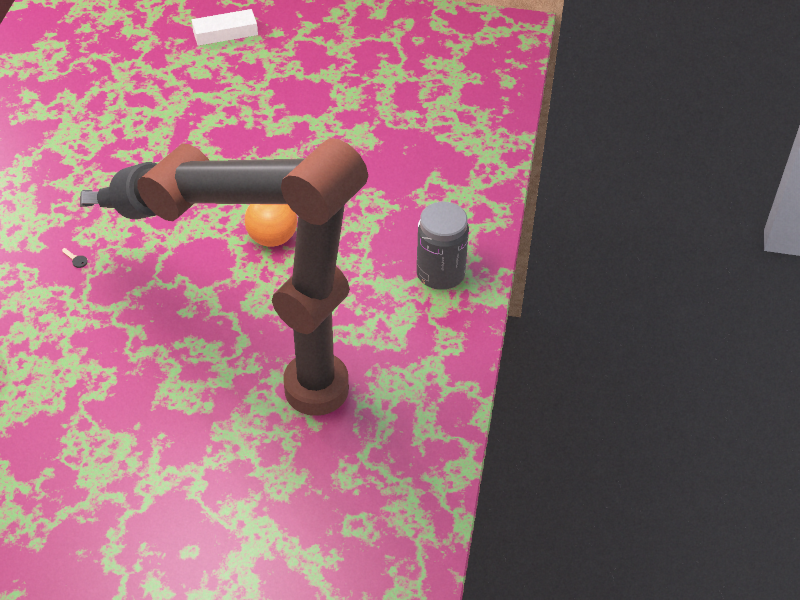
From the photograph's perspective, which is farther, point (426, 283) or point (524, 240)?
point (524, 240)

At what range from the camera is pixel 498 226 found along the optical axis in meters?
1.904

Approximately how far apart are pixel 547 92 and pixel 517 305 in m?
0.617

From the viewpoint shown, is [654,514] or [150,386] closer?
[150,386]

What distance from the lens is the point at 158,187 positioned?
1506mm

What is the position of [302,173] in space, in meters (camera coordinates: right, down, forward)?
(-0.102, -0.132, 1.346)

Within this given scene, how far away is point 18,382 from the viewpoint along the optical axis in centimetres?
171.0

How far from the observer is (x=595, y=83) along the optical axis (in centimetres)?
338.1

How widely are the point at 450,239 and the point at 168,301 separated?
40.7 centimetres

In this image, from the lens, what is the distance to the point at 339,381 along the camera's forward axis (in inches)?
65.97

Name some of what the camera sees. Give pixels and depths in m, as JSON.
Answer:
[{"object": "jar", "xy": [442, 245], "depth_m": 1.746}]

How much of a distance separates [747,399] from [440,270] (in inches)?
47.16

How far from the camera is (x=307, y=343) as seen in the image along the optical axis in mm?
1590

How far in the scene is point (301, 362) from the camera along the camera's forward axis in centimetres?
162.8

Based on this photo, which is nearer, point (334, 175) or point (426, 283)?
point (334, 175)

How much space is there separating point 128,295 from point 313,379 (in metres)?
0.334

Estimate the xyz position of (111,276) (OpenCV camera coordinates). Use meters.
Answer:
(-0.411, -0.033, 1.831)

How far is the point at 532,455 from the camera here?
2.638m
